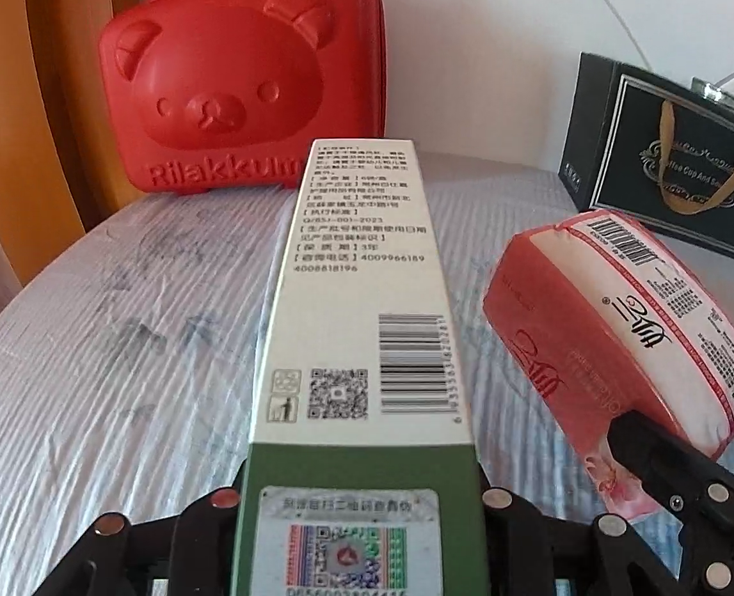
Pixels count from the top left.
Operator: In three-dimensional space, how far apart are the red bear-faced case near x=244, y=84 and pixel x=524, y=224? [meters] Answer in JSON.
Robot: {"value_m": 0.291}
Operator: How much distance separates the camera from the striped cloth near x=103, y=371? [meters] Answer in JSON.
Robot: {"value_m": 0.219}
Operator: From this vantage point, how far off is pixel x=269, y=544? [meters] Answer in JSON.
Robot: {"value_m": 0.060}
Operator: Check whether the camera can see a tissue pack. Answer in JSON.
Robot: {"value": true}
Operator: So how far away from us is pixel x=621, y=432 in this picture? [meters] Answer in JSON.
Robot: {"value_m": 0.102}
